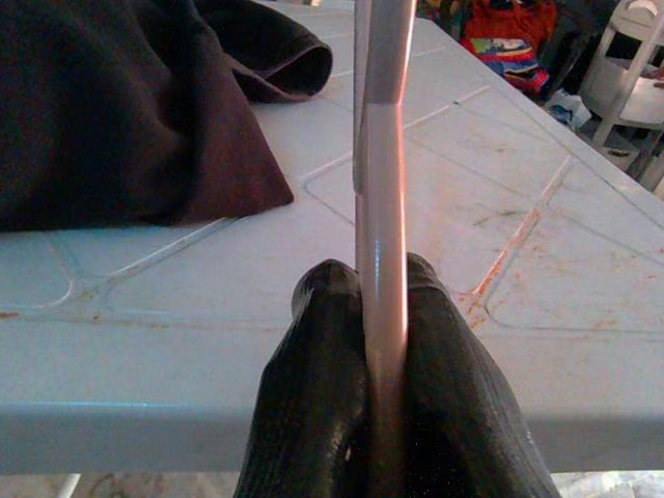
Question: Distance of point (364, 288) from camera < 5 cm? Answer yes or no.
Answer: No

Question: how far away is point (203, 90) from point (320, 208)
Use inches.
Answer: 3.0 in

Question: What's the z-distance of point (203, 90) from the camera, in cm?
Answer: 17.2 cm

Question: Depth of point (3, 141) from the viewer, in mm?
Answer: 132 mm

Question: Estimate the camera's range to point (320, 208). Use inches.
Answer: 8.5 in

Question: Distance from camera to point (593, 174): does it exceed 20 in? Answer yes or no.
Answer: No

